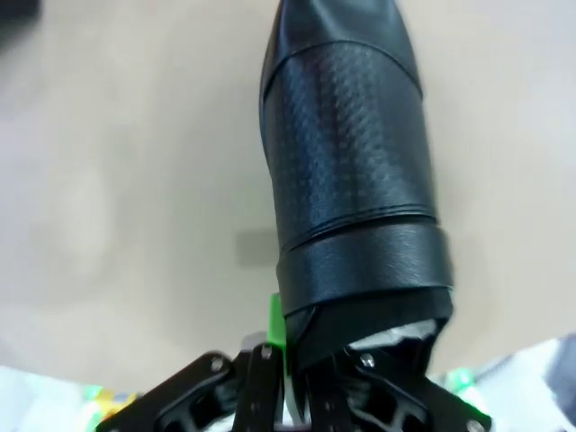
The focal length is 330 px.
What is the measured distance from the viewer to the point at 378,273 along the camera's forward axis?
99mm

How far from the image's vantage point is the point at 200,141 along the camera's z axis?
224 millimetres

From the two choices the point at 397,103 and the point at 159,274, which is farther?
the point at 159,274

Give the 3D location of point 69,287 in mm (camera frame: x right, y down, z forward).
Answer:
(-212, 63, 265)

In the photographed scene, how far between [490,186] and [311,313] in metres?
0.205

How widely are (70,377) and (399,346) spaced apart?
0.388 meters

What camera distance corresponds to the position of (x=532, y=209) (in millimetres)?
231

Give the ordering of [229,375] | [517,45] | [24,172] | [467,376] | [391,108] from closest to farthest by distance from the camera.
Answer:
[229,375] < [391,108] < [517,45] < [24,172] < [467,376]

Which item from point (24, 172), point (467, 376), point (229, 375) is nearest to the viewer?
point (229, 375)

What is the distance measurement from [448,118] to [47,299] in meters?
0.407

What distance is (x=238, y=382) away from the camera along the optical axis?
9.5 centimetres

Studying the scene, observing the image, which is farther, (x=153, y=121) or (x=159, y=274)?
(x=159, y=274)

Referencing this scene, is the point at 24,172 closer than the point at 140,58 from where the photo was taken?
No

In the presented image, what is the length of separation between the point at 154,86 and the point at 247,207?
114 mm

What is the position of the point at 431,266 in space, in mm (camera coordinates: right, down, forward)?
(48, 15, 102)

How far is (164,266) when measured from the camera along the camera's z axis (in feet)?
0.833

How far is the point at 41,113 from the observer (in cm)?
21.6

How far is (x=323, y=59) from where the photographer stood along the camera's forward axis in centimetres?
11.5

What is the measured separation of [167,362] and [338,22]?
30.8 cm

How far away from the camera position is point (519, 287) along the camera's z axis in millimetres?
254

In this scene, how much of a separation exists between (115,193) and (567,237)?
41.5cm

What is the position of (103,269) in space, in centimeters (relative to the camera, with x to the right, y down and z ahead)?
(-16.3, 4.2, 25.7)

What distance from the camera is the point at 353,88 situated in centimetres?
11.3
